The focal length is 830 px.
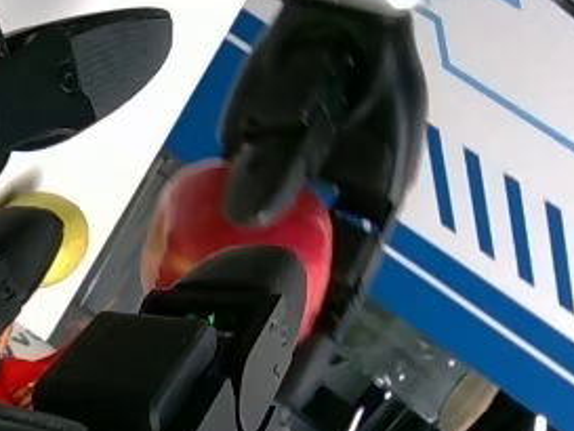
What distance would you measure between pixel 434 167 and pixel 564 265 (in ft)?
0.619

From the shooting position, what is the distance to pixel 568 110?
100.1 centimetres

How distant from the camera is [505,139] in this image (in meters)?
1.031

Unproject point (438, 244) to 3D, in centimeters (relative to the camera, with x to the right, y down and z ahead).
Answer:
(18.5, 3.7, 108.0)

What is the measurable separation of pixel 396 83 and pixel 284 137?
71mm

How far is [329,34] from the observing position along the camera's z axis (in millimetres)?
359

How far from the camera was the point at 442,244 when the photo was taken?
107.7 centimetres

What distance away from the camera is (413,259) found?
1095 mm

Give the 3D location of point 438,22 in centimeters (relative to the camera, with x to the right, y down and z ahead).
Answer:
(17.9, -23.5, 104.5)

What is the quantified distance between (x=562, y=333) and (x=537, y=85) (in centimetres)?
29.1

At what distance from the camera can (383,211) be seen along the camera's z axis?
388 mm

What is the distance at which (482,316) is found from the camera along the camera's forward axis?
106.6 cm

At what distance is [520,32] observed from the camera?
1.005 meters

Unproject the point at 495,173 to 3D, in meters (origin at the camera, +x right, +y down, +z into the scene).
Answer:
(0.244, -0.051, 1.043)

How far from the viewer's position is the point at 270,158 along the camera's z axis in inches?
12.39

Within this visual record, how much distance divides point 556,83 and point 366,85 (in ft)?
2.284
